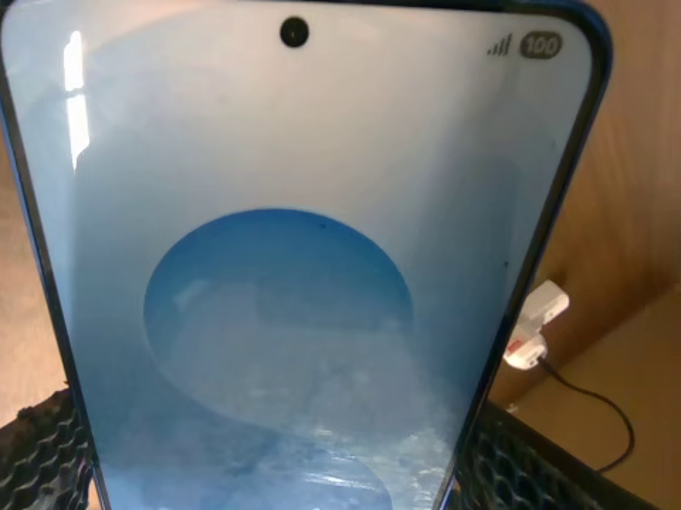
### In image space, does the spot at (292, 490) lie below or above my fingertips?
below

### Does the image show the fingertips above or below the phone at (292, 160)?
below

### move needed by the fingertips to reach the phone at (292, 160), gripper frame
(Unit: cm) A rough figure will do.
right by 0 centimeters, then up by 6 centimeters, then back by 1 centimeter

